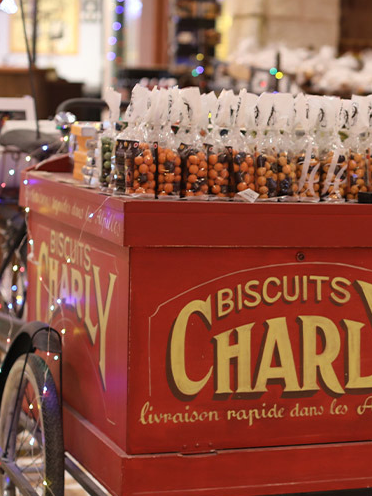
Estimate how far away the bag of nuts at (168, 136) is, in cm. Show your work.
Edges: (170, 88), (168, 197)
Actual size ≈ 27.0 cm
Size in pixels = √((170 - 168)² + (197 - 88)²) = 109 px
Focal length ≈ 1120 px
Distance = focal length · actual size / size in pixels = 1120 · 27.0 / 109 = 277.4 cm
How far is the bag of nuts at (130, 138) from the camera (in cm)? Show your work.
Edges: (142, 86), (117, 192)
Actual size ≈ 27.5 cm
Size in pixels = √((142 - 117)² + (192 - 86)²) = 109 px
Distance = focal length · actual size / size in pixels = 1120 · 27.5 / 109 = 282.6 cm
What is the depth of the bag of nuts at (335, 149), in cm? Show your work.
Edges: (331, 97), (334, 201)
Actual size ≈ 27.5 cm
Size in pixels = √((334 - 331)² + (201 - 97)²) = 104 px
Distance = focal length · actual size / size in pixels = 1120 · 27.5 / 104 = 296.2 cm
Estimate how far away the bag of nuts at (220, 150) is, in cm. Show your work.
Edges: (224, 89), (216, 197)
Actual size ≈ 27.4 cm
Size in pixels = √((224 - 216)² + (197 - 89)²) = 108 px
Distance = focal length · actual size / size in pixels = 1120 · 27.4 / 108 = 284.1 cm
